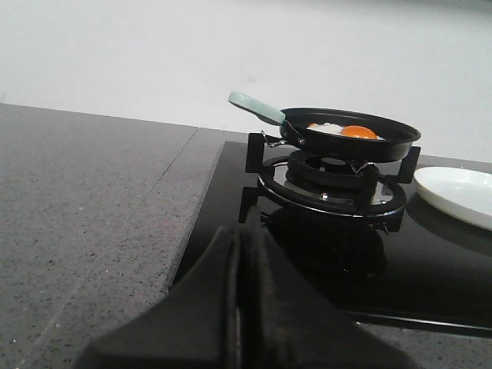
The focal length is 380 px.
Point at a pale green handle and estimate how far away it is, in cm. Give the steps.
Location: (255, 108)
Endpoints: (229, 96), (283, 121)
Apparent span = √((283 − 229)² + (121 − 96)²) = 60 px
Real span ≈ 6.1 cm
Depth = focal length × real span ÷ apparent span = 380 × 6.1 ÷ 60 = 38.6 cm
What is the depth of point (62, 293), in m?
0.247
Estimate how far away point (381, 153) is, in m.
0.379
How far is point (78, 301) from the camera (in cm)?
24.1
